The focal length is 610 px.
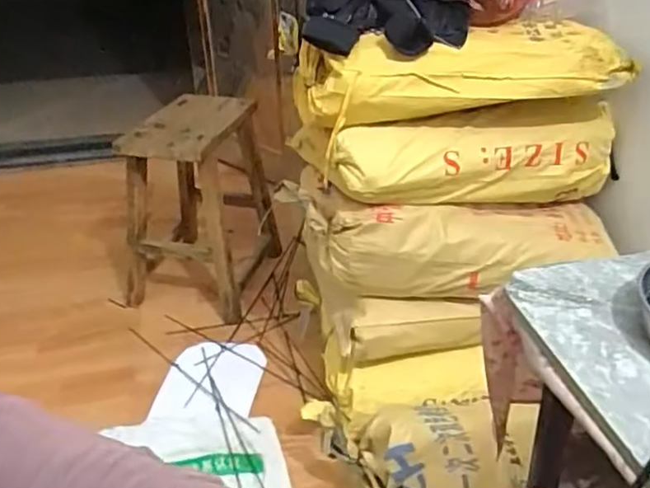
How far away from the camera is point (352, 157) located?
1.108 m

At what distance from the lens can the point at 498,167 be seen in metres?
1.188

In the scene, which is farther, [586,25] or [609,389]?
[586,25]

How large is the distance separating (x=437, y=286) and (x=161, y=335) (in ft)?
2.843

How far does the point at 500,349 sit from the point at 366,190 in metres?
0.601

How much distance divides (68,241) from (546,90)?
1839 mm

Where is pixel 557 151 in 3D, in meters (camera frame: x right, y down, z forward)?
(0.482, -0.193, 1.233)

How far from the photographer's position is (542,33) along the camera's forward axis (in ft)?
3.865

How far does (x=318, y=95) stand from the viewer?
1.129 meters

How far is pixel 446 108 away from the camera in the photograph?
3.774 feet

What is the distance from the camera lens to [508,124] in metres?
1.208

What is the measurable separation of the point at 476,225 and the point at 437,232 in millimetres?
115

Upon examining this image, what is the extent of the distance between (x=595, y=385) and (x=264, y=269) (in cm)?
175.2

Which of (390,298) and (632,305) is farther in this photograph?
(390,298)

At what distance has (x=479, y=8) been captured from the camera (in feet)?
3.873

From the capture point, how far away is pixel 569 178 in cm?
125.7

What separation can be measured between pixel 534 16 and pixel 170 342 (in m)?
1.236

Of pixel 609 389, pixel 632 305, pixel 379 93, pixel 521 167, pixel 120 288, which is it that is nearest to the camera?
pixel 609 389

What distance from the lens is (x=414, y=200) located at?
1.171 meters

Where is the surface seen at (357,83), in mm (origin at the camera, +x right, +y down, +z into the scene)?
(59, -291, 1083)

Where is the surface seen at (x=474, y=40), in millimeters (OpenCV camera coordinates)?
(291, -396, 1144)

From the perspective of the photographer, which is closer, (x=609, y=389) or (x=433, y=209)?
(x=609, y=389)

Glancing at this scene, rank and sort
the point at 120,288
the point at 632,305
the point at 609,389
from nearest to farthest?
1. the point at 609,389
2. the point at 632,305
3. the point at 120,288
